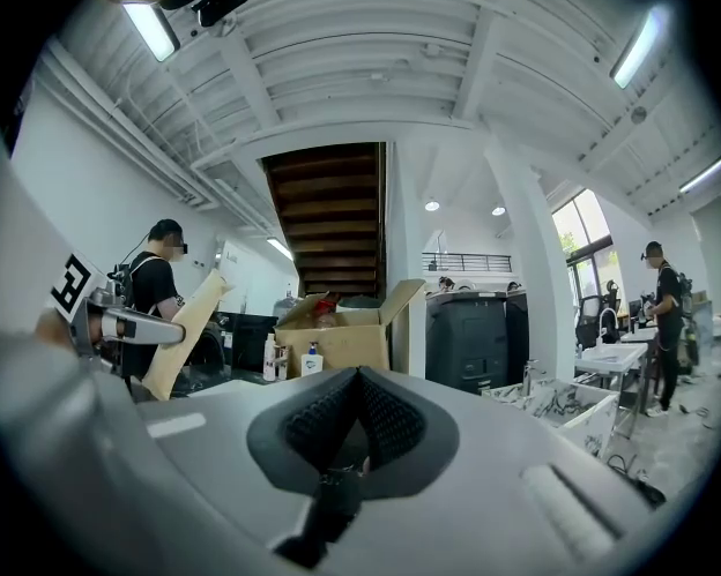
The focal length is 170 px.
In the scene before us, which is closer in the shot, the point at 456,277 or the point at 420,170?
the point at 420,170

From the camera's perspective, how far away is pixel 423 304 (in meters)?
0.972

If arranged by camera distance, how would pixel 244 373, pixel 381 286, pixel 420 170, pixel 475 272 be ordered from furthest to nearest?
pixel 475 272 > pixel 420 170 > pixel 381 286 > pixel 244 373

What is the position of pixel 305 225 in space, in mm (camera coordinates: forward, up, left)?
(2127, 805, 710)

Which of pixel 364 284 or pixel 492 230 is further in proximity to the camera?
pixel 492 230

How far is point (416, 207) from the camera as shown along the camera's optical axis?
109.6 cm

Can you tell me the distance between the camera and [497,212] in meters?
5.158

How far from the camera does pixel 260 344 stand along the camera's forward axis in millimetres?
1319

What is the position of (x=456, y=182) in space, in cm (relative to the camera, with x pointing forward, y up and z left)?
(461.2, 333.1, -305.8)

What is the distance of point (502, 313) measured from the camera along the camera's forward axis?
1013 mm

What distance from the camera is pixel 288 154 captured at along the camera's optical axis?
1.556 m

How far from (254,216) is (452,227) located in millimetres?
6530

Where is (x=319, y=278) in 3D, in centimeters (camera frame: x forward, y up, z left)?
(269.4, 14.5, 64.4)

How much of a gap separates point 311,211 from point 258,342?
1510 mm

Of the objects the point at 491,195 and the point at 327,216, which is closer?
the point at 327,216

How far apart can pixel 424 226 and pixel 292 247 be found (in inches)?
214.12

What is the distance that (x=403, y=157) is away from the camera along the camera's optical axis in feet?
3.907

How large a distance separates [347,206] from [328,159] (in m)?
0.542

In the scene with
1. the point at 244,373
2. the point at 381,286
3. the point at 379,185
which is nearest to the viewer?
the point at 244,373

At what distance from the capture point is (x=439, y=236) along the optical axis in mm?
6186

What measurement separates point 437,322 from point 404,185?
1001 mm

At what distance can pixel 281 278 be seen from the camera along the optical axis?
4199mm

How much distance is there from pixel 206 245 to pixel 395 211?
9.030 ft
